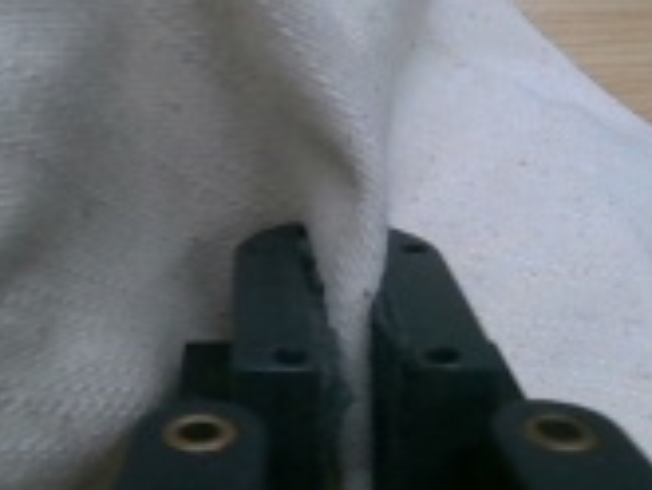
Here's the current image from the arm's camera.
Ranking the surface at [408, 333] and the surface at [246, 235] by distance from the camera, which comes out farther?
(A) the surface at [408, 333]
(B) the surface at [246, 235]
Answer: B
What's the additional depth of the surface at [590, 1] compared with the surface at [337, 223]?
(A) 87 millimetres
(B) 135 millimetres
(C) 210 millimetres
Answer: B
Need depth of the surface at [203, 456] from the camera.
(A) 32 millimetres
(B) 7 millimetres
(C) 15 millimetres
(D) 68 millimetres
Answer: D
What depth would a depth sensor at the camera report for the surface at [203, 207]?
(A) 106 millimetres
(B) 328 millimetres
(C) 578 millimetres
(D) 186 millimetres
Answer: A
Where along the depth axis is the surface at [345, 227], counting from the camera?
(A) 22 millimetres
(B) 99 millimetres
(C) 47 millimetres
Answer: B
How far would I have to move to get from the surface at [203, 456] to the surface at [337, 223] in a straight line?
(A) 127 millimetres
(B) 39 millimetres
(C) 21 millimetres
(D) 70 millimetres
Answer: B
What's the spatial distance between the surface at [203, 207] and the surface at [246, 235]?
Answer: 7 millimetres
